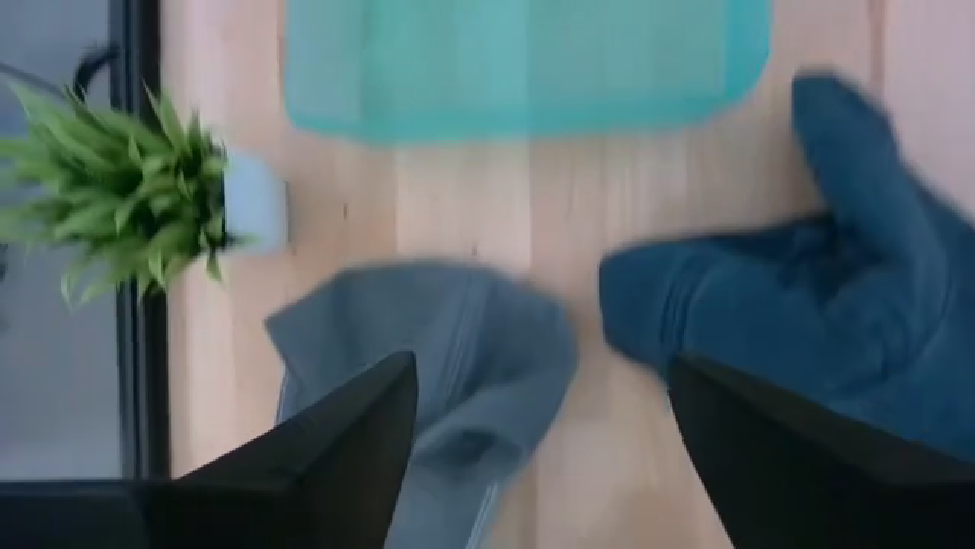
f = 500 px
When the dark blue hat at <792, 305> and the small potted plant at <131, 192> are slid together sideways, which edge of the small potted plant at <131, 192> makes contact, right or left? Answer in JSON. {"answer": "right"}
If the grey hat at <442, 374> is to end up where the small potted plant at <131, 192> is now, must it go right or left in the camera view? Answer in JSON. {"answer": "left"}
Tallying items from right to left across the image, does the grey hat at <442, 374> get tallied before the dark blue hat at <792, 305>? Answer in JSON. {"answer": "no"}
